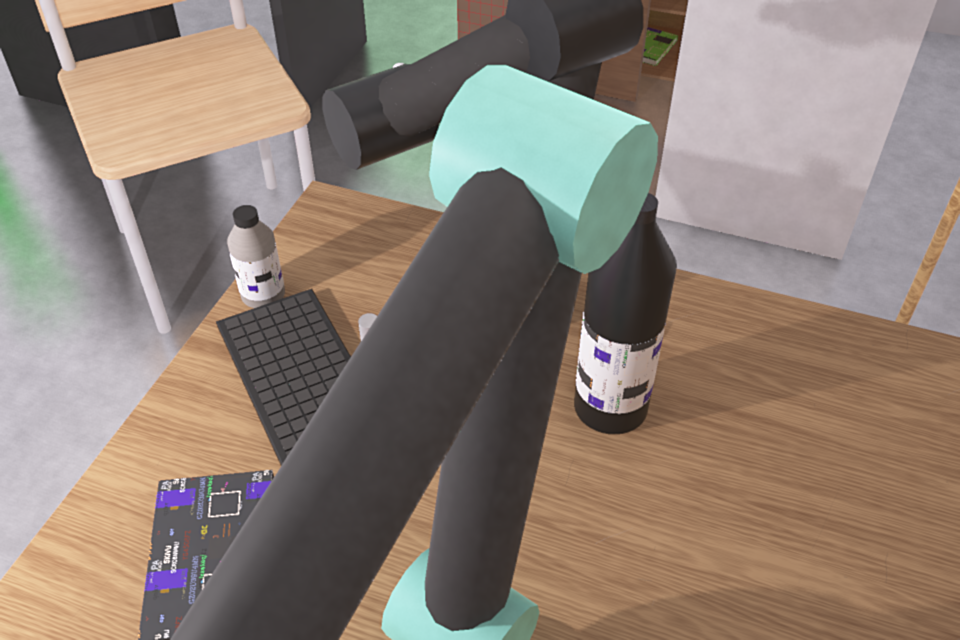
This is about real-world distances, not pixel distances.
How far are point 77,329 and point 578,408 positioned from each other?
1.47 meters

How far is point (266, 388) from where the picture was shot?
45.42 inches

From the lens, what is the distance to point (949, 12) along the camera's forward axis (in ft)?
9.92

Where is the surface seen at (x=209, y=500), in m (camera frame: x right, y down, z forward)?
(-0.285, 0.190, 1.026)

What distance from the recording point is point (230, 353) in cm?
119.8

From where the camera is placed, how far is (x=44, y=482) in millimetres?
1907

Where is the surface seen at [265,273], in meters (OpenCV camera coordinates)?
(-0.271, -0.059, 1.229)

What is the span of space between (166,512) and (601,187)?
679mm

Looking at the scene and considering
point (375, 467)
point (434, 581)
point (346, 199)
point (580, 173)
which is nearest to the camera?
point (375, 467)

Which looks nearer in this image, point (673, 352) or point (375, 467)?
point (375, 467)

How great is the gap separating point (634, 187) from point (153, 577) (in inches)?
25.89

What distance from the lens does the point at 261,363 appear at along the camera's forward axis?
3.886 feet

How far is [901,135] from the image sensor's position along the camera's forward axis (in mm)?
2699

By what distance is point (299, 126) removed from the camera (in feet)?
6.49

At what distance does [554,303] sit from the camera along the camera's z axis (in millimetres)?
605

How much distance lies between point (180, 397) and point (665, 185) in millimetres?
1516

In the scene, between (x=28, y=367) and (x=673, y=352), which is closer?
(x=673, y=352)
